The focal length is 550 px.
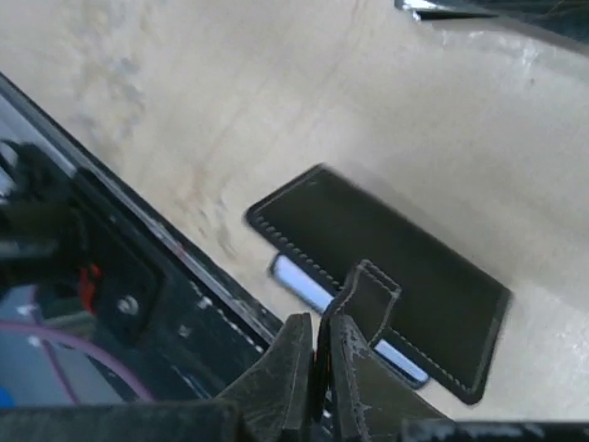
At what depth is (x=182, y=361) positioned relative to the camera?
0.389 meters

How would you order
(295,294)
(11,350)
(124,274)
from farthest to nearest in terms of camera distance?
1. (11,350)
2. (124,274)
3. (295,294)

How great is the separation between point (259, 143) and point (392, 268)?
0.453 feet

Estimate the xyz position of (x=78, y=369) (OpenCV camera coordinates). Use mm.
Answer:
(-181, 125, 466)

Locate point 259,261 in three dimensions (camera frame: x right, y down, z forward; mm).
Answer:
(-21, 26, 344)

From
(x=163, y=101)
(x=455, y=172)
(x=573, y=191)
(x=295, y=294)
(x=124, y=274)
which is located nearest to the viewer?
(x=573, y=191)

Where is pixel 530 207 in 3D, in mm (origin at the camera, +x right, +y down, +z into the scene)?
(107, -6, 241)

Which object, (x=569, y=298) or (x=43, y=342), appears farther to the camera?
(x=43, y=342)

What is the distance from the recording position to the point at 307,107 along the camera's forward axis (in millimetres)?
311

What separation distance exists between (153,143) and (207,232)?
0.257ft

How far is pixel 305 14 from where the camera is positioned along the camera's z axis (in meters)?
0.307

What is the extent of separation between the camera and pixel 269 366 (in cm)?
10.1

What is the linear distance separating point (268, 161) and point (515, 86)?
0.490ft

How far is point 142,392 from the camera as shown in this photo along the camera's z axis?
411 millimetres

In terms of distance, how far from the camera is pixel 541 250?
240mm

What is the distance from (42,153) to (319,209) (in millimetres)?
319

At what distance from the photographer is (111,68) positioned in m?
0.416

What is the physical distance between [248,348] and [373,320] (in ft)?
0.681

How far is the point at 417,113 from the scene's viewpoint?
0.889 feet

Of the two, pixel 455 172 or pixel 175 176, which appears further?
pixel 175 176

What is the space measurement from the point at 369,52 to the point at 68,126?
11.06 inches

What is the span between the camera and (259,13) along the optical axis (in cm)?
32.7

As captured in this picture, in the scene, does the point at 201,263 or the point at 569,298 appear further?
the point at 201,263
